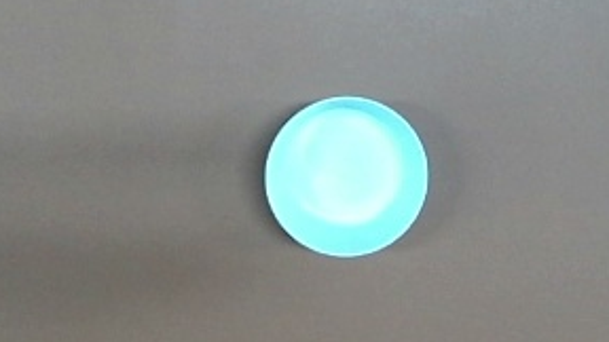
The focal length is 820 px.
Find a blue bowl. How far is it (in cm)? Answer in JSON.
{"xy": [345, 176], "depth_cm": 63.2}
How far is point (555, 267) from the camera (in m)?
0.649
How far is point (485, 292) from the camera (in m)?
0.653
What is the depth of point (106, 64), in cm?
62.7
